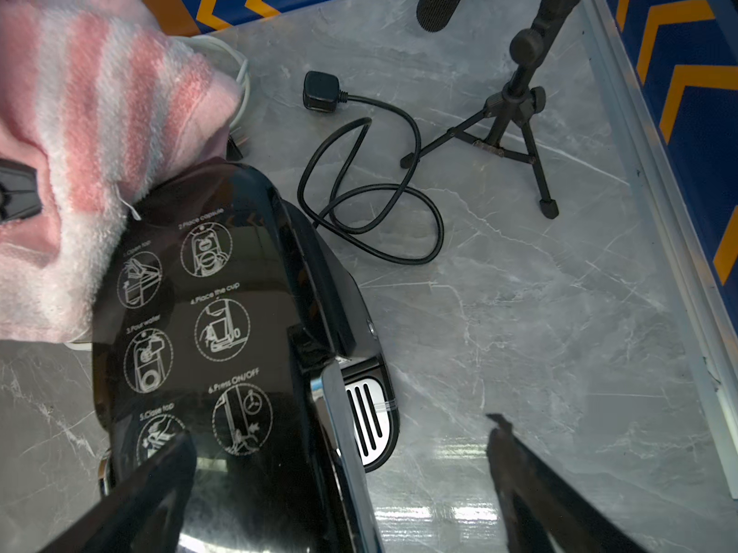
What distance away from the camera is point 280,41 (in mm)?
454

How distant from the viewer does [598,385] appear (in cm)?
32.8

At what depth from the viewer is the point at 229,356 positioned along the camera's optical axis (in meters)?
0.117

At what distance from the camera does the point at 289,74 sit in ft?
1.436

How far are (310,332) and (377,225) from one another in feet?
0.887

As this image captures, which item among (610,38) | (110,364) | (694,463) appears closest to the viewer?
(110,364)

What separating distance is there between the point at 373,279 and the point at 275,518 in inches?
10.78

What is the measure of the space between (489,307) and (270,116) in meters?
0.369

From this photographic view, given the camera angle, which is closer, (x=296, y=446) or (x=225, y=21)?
(x=296, y=446)

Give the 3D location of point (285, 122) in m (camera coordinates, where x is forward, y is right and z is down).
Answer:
(0.419, -0.118, -0.200)

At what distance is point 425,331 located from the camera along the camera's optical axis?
348 millimetres

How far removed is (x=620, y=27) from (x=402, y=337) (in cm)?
48.5

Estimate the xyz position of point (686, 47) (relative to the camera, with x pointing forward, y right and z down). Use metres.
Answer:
(0.371, 0.348, -0.237)

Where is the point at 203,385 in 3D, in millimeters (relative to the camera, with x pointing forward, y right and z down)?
(115, -64, 39)

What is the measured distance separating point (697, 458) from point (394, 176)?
38.6 centimetres

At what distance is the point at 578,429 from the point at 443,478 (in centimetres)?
13.7

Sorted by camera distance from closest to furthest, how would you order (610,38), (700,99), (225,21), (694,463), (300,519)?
(300,519) → (694,463) → (700,99) → (610,38) → (225,21)

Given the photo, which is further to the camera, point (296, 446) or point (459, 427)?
point (459, 427)

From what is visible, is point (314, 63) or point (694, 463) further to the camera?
point (314, 63)

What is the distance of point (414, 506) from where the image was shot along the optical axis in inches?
12.38

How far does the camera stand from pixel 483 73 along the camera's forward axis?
409mm

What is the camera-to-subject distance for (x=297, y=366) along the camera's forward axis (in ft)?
0.380

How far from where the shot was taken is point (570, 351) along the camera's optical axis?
0.335 m
